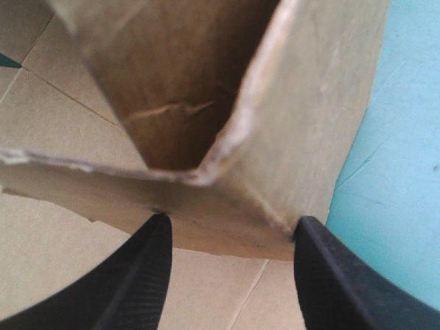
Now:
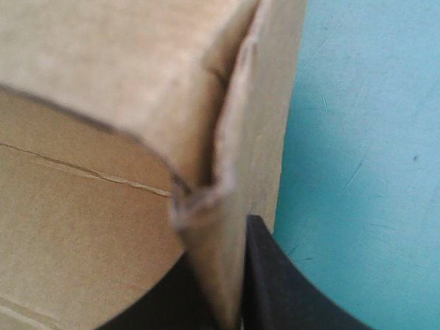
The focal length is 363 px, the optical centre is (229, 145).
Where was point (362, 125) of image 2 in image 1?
[376, 115]
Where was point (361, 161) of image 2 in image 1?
[364, 154]
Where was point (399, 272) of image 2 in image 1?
hidden
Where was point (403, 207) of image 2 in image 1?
[401, 219]
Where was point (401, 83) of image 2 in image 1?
[432, 78]
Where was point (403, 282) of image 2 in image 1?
hidden
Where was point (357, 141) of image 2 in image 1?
[366, 130]
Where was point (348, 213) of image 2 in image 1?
[333, 211]
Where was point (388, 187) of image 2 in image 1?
[388, 191]
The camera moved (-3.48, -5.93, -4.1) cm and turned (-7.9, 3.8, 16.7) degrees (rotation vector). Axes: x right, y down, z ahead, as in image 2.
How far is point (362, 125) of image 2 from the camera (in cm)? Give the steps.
Same point in image 1: (376, 115)
Lens distortion: small
With the camera's turn undone = (376, 115) rotated by (7.9, -3.8, -16.7) degrees = (331, 28)
Parallax in y = 28 - 125 = -97 px
Pixels from centre = 28 - 145 = -117 px
Depth = (focal length · move down - pixels from centre · move ahead) / parallax = (363 · (-5.93) - (-117) · (-4.1)) / (-97) = (-2152.59 - 479.7) / (-97) = -2632.29 / (-97) = 27.1 cm
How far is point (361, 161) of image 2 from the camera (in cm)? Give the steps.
Same point in image 1: (364, 154)
Lens distortion: small
With the camera's turn undone = (364, 154) rotated by (7.9, -3.8, -16.7) degrees = (329, 69)
Parallax in y = 69 - 161 = -92 px
Pixels from centre = 69 - 145 = -76 px
Depth = (focal length · move down - pixels from centre · move ahead) / parallax = (363 · (-5.93) - (-76) · (-4.1)) / (-92) = (-2152.59 - 311.6) / (-92) = -2464.19 / (-92) = 26.8 cm
